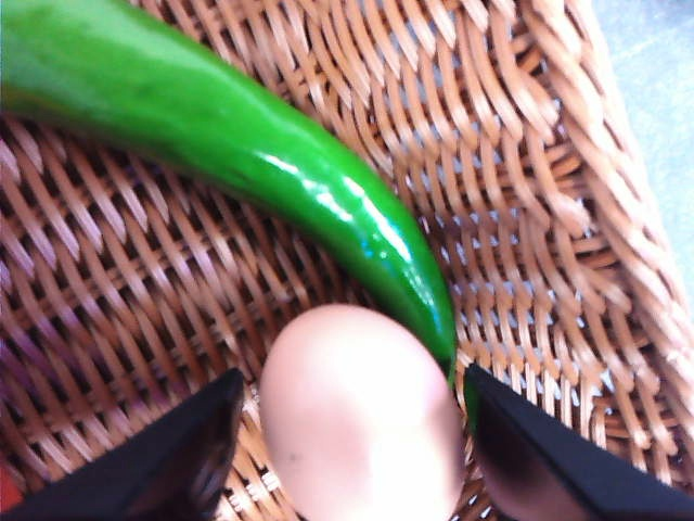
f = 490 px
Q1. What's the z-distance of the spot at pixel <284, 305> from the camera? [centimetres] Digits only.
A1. 12.9

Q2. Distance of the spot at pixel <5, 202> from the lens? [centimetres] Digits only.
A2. 11.0

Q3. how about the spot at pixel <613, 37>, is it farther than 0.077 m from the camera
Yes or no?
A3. yes

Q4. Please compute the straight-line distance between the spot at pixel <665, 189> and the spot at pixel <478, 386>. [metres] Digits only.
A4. 0.120

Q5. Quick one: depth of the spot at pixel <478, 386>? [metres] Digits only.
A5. 0.109

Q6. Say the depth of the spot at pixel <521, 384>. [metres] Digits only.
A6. 0.137

